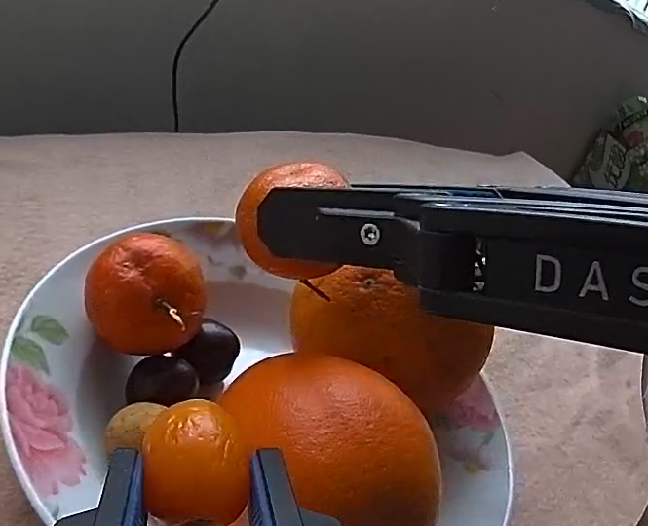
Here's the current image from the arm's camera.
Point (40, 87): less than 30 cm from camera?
no

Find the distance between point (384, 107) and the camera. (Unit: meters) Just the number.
0.620

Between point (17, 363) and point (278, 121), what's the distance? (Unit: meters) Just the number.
0.434

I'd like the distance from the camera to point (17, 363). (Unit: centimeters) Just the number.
16.0

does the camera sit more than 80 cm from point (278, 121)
no

